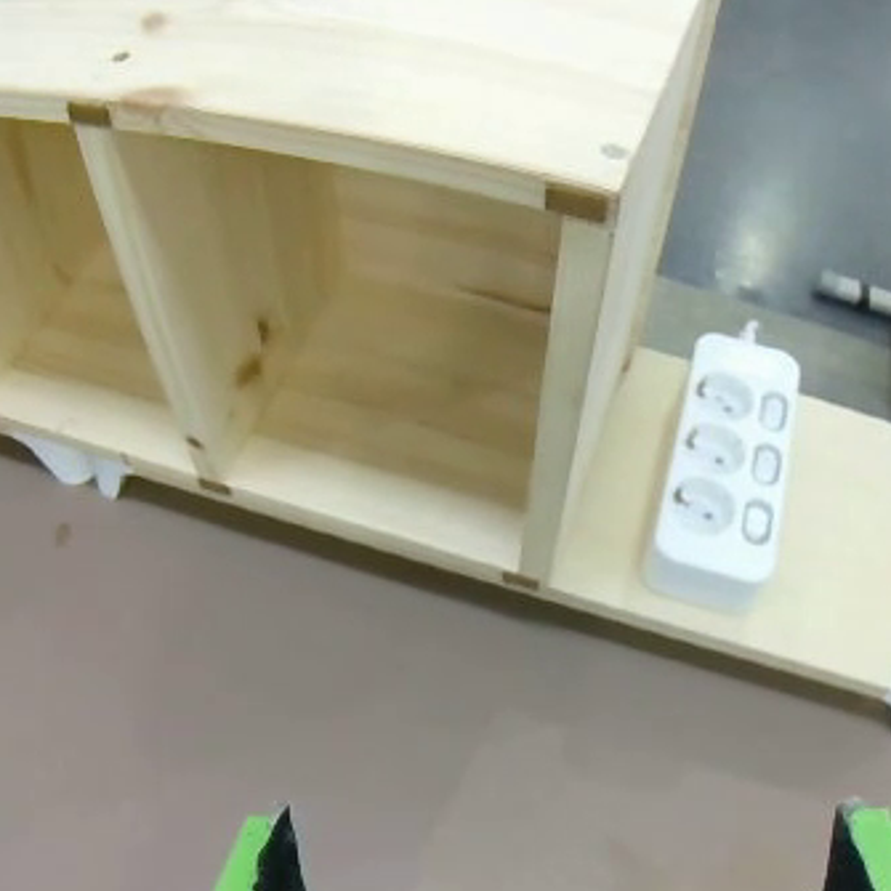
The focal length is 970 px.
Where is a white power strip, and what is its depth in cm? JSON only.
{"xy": [714, 551], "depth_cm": 51.9}
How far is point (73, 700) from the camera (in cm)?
53.7
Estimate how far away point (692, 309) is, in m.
1.941
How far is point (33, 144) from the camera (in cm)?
50.6
